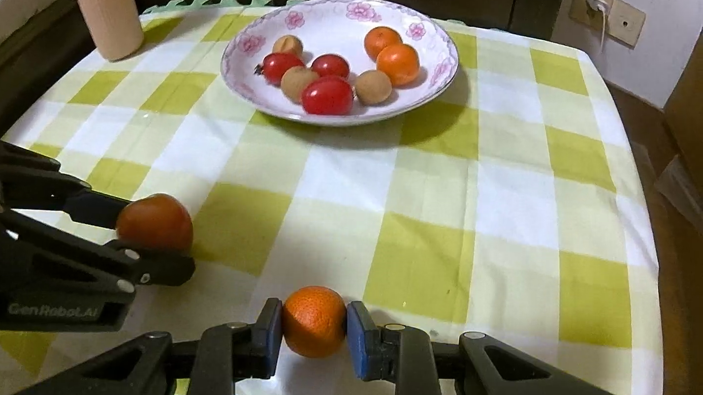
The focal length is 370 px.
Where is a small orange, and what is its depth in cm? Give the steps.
Location: (313, 316)
Edge pixels: (313, 286), (313, 357)
Apparent size = 357 - 286 = 71 px
Actual size ~ 2.8 cm
Depth = focal length * actual size / apparent size = 370 * 2.8 / 71 = 14.6 cm
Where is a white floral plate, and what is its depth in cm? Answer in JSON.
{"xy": [329, 25], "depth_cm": 31.3}
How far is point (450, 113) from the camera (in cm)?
25.5
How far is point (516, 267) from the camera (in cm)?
18.6
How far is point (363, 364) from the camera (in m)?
0.099
